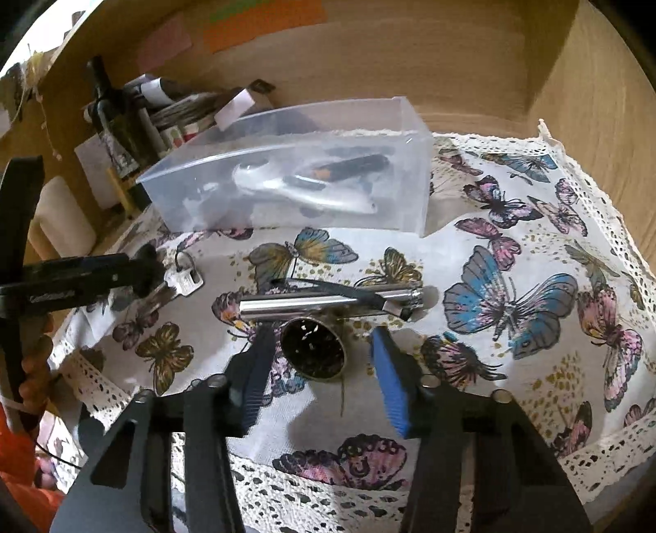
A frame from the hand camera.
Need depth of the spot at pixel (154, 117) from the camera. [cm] 27.1 cm.
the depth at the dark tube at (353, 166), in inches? 5.9 in.
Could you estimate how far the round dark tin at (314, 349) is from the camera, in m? 0.121 m.
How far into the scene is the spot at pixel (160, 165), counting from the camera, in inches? 8.3 in.
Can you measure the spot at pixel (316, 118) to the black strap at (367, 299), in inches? 9.8 in.
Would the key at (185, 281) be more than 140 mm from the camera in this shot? Yes.
